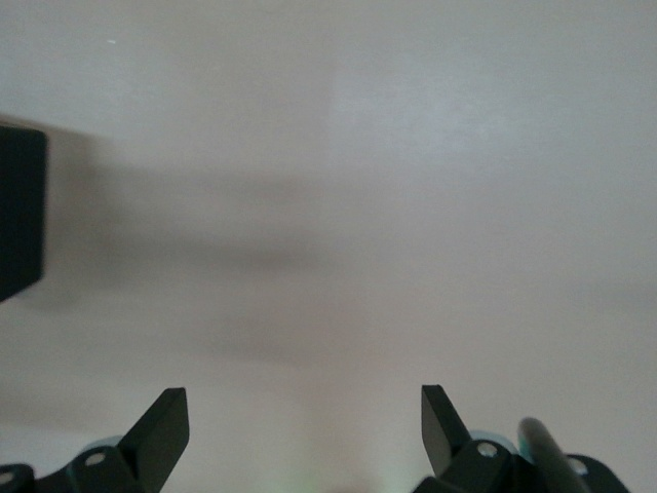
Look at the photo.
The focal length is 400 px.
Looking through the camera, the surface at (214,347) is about sixty-one centimetres away.
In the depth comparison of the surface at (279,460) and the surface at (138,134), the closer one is the surface at (138,134).
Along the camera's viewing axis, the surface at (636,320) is fifty-six centimetres out.
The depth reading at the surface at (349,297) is fifty-eight centimetres.
